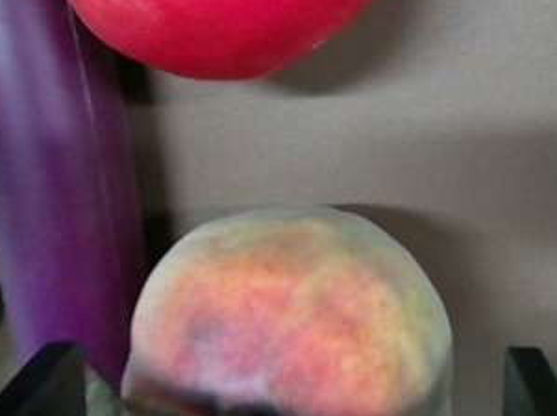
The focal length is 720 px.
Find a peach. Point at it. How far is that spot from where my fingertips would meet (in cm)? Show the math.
Where the fingertips would meet: pixel (299, 363), depth ≈ 16.4 cm
Peach: pixel (291, 320), depth ≈ 13.6 cm
Forward = object depth - fingertip depth = 13.6 - 16.4 = -2.8 cm
Right of the fingertips ≈ 0.0 cm
Down from the fingertips ≈ -1.8 cm
Straight-line distance = √(forward² + right² + down²) = √((-2.8)² + 0.0² + (-1.8)²) = 3.3 cm
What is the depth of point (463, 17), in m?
0.179
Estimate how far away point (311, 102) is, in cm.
19.0
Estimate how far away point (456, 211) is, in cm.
18.4
